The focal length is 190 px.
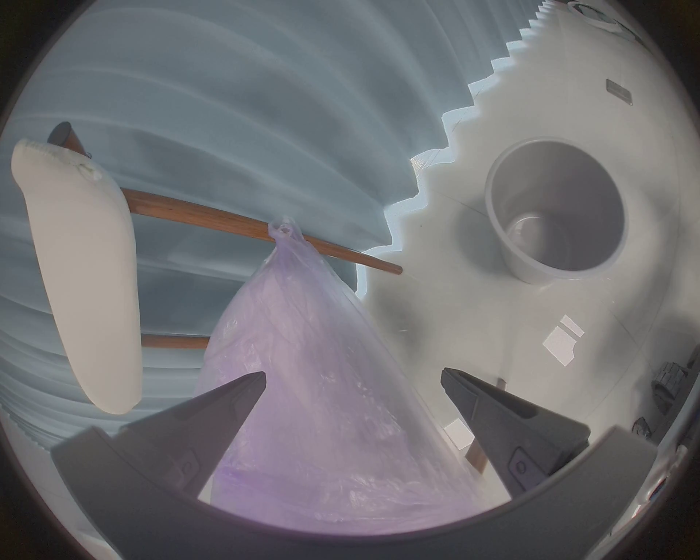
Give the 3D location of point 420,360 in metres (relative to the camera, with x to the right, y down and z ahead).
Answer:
(0.203, 0.226, 0.497)

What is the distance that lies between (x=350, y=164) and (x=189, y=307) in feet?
1.757

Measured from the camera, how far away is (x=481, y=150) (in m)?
0.437

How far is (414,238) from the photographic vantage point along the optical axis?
0.562 m

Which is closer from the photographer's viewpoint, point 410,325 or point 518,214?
point 518,214

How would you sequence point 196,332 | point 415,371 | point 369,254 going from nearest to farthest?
1. point 196,332
2. point 415,371
3. point 369,254

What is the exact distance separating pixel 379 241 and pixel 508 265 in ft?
1.181

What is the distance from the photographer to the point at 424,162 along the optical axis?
1.839ft

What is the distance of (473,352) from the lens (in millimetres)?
403

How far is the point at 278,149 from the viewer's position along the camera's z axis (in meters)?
0.311

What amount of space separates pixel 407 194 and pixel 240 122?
468mm

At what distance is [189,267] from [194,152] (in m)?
0.229

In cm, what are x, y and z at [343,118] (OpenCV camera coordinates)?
(-1.1, -31.2, 29.3)

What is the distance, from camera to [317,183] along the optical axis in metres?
0.382

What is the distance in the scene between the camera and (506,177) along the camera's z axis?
24.1cm

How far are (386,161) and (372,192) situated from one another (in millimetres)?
132

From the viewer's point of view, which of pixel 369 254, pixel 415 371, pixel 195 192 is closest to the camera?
pixel 195 192

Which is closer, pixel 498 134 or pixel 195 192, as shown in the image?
pixel 195 192

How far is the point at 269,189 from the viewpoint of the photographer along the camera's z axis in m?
0.316

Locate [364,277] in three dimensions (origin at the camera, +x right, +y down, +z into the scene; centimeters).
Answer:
(5.3, -1.1, 67.5)

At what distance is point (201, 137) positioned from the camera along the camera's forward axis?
201 millimetres

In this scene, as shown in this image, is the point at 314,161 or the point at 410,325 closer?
the point at 314,161

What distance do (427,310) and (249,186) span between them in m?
0.523
